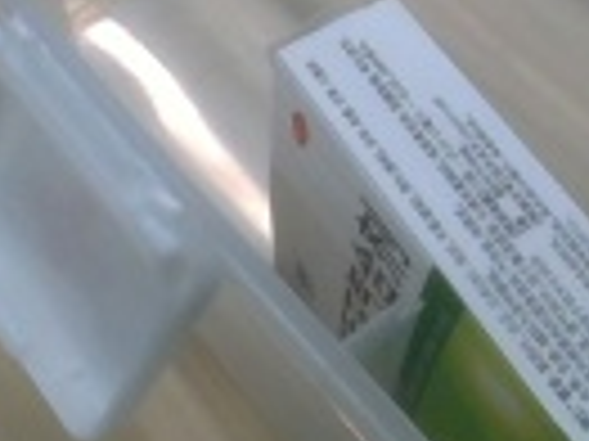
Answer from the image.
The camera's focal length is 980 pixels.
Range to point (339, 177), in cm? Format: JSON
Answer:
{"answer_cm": 18.0}
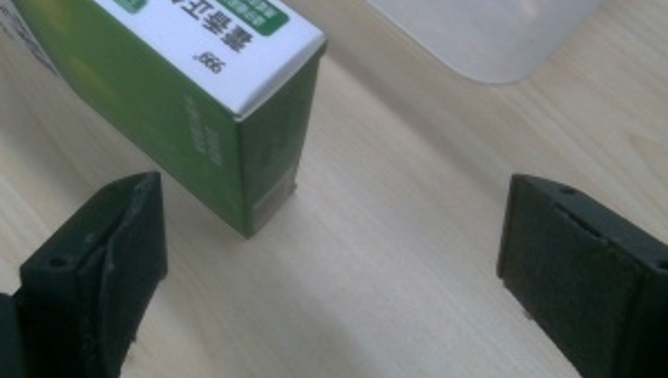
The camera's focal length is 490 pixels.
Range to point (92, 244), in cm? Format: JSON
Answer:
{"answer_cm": 6.8}
